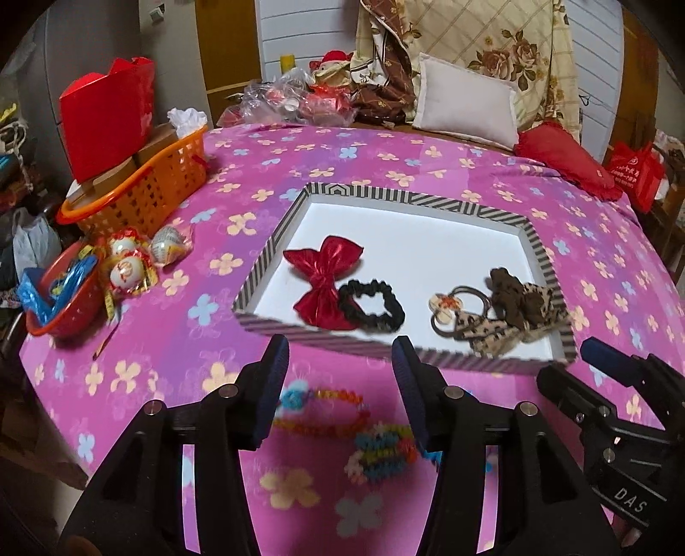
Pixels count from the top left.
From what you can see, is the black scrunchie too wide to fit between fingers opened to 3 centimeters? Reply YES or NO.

YES

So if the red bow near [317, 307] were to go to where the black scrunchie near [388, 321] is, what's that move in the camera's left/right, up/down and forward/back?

right: 6.4 centimeters, down: 1.1 centimeters, back: 1.2 centimeters

